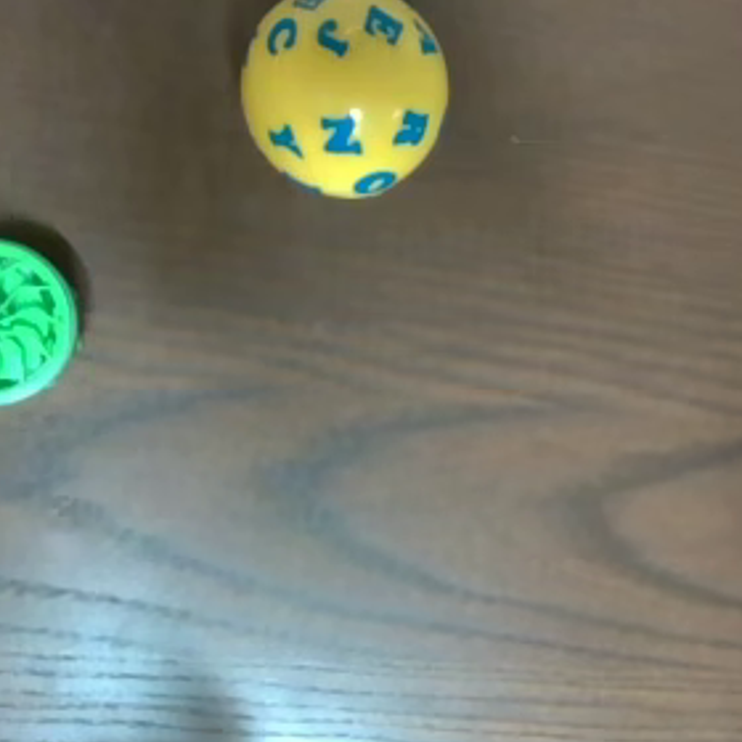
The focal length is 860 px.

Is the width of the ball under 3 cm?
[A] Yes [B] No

B

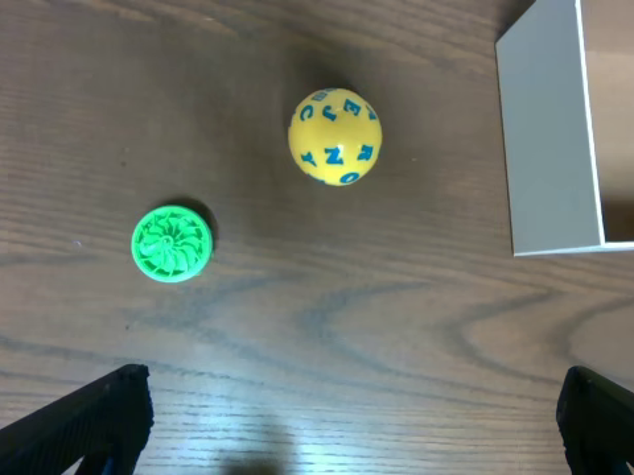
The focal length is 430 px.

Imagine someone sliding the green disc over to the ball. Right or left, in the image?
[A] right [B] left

A

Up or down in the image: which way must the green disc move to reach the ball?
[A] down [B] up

B

